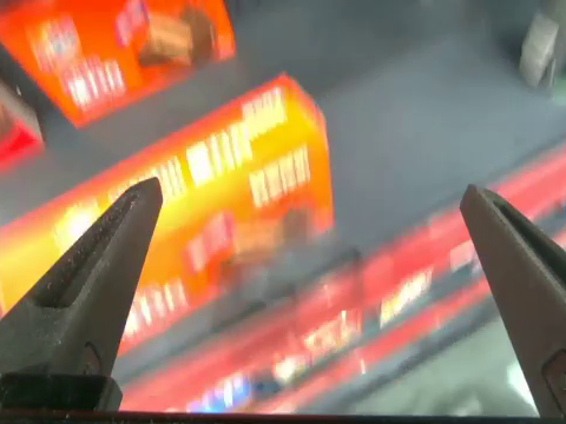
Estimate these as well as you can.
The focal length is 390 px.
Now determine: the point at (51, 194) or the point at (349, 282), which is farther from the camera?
the point at (51, 194)
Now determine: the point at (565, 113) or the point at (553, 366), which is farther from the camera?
the point at (565, 113)
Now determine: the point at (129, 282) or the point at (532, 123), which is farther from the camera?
the point at (532, 123)
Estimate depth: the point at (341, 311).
27.5 cm
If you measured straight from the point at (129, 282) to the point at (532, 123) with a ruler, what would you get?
31.8 cm
